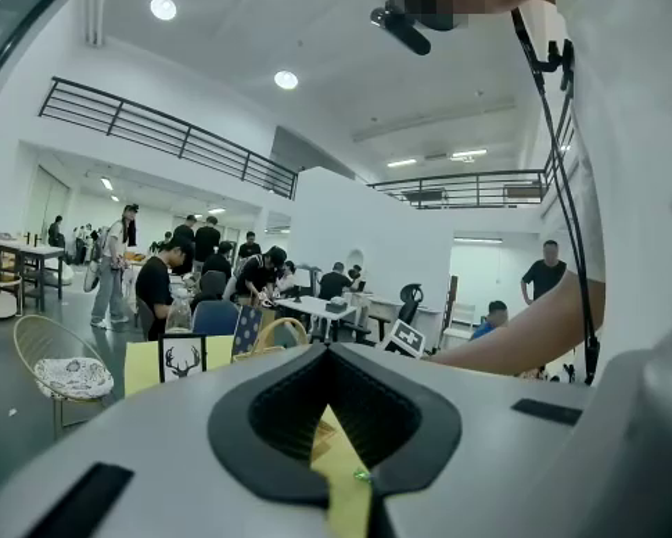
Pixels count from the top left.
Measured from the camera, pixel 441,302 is 306.1 centimeters away.
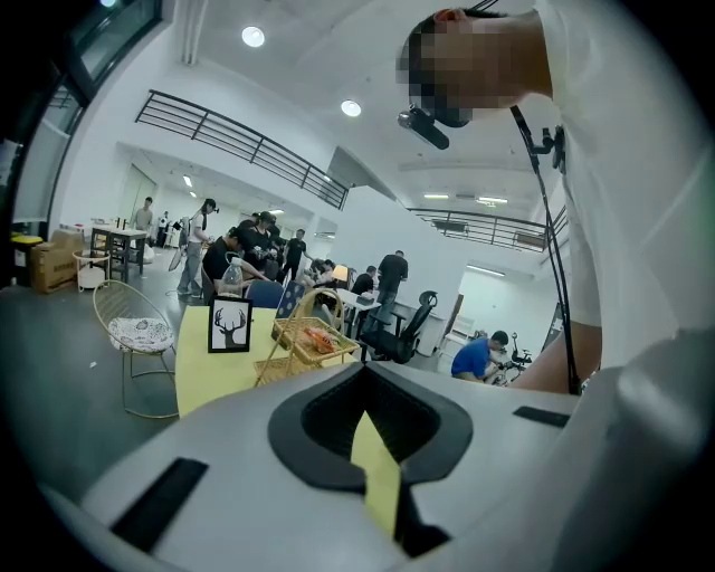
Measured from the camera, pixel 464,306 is 503.1 centimeters away.
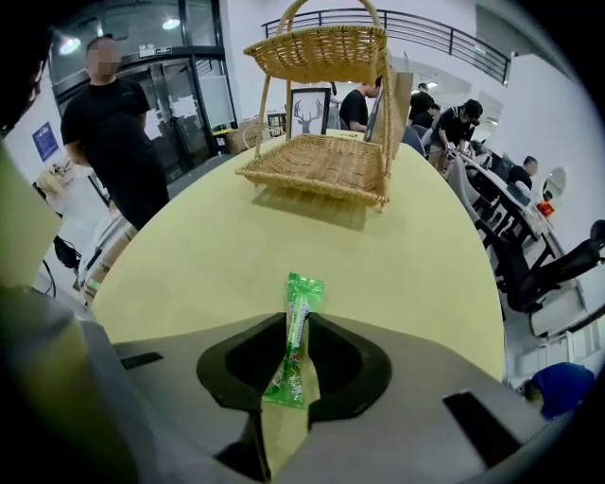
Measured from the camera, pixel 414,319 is 11.1 centimeters away.
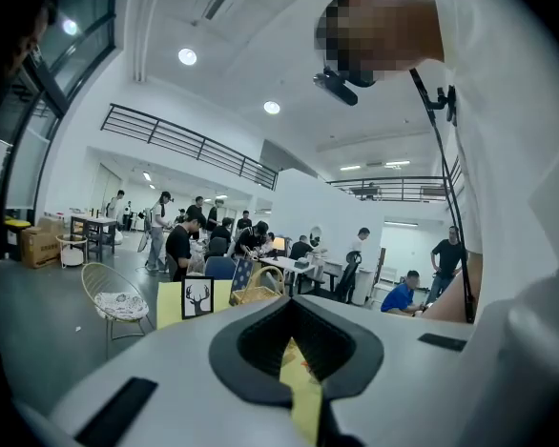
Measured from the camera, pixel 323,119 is 465.2 centimeters away.
